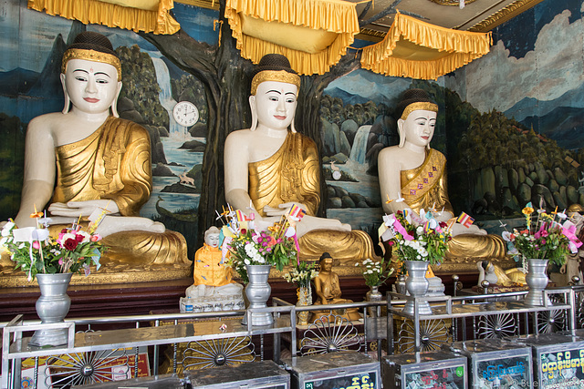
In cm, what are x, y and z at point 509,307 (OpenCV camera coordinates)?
(139, 72, 288)

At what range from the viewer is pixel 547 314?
3303 millimetres

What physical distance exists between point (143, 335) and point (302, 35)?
14.7 ft

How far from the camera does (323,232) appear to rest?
491 cm

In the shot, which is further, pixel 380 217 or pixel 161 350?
pixel 380 217

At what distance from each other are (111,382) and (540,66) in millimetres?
5827

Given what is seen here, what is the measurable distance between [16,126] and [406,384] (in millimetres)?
4974

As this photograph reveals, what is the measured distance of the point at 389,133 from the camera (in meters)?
7.04

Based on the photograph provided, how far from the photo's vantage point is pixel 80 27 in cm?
546

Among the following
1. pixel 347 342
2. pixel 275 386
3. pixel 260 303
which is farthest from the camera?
pixel 347 342

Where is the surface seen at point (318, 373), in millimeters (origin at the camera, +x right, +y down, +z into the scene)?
(125, 828, 2098)

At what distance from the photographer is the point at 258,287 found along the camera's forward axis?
2.49m

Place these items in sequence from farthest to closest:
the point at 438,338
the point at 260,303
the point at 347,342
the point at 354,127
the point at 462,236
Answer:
the point at 354,127, the point at 462,236, the point at 438,338, the point at 347,342, the point at 260,303

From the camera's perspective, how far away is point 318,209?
6066 mm

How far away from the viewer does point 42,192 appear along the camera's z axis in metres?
4.57

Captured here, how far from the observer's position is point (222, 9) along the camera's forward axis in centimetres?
551

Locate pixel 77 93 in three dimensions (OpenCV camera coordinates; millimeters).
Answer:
(-2309, -1088, 4867)

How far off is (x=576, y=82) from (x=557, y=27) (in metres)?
0.77

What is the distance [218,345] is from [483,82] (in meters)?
5.48

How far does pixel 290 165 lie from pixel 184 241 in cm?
175

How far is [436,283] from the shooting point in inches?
166

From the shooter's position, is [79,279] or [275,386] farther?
[79,279]
